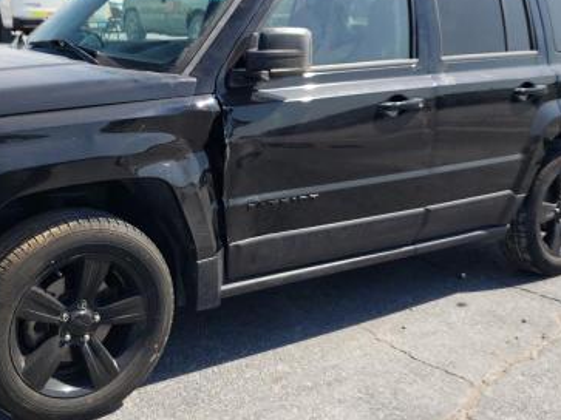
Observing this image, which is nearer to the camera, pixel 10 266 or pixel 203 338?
pixel 10 266

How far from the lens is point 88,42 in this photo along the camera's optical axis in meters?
3.78

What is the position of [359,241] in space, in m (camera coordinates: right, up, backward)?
(0.38, -0.15, -3.96)

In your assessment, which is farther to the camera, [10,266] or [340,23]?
[340,23]

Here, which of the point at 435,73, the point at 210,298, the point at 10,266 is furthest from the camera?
the point at 435,73

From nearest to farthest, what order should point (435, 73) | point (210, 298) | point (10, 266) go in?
point (10, 266) → point (210, 298) → point (435, 73)

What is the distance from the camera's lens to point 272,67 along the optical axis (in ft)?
10.7

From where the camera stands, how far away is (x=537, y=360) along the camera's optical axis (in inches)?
157

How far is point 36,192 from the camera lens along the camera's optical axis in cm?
293

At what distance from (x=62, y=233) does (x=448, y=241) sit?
2.27m

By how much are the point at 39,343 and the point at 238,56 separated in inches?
56.3

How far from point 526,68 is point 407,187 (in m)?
1.14

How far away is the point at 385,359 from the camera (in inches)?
154

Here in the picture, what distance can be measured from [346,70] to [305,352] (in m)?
1.36

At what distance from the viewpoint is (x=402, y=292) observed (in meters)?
4.77

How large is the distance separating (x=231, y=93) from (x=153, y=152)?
17.8 inches

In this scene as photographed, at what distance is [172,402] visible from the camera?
338 cm

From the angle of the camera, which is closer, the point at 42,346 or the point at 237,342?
the point at 42,346

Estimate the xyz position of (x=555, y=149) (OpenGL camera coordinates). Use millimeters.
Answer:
(1637, 371, -4949)

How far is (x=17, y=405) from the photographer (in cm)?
296

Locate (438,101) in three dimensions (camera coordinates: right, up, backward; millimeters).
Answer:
(788, 550, -4085)

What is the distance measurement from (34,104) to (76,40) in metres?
1.06

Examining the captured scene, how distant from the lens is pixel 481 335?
167 inches
